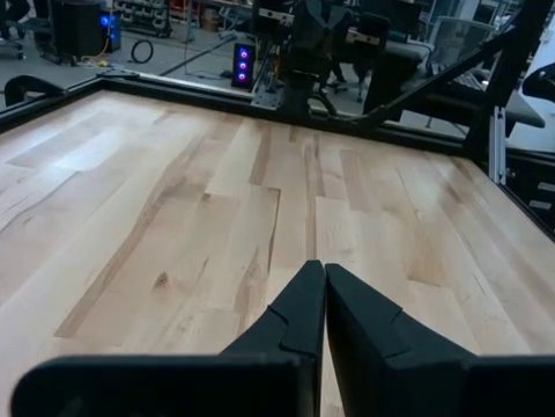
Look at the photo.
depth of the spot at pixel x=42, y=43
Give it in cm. approx. 352.2 cm
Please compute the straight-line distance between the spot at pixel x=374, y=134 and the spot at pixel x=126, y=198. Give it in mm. approx. 476 mm
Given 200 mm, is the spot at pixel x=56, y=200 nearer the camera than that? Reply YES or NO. NO
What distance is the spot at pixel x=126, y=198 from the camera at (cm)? approx. 41.7 cm
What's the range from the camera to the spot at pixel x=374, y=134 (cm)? approx. 71.1 cm
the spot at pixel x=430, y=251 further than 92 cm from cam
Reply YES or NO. NO
